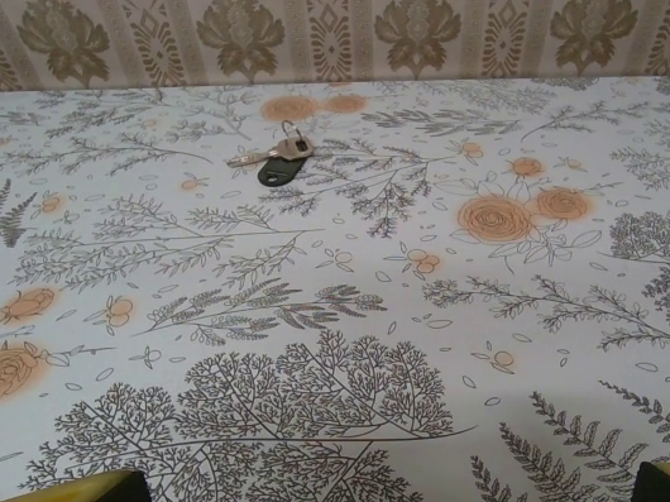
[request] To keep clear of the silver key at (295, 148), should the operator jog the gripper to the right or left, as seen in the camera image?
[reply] Right
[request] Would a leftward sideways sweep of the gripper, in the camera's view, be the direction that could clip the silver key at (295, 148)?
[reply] Yes
